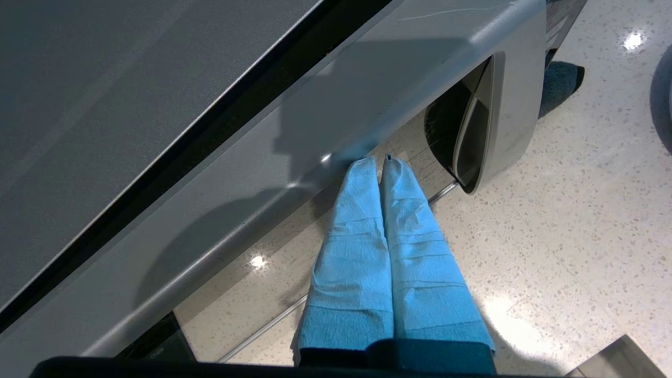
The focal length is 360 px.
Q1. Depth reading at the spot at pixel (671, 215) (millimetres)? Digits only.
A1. 311

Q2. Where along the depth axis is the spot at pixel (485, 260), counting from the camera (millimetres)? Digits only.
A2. 349

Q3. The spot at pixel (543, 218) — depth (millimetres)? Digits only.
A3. 341

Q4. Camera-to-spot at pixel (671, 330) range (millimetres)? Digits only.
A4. 298

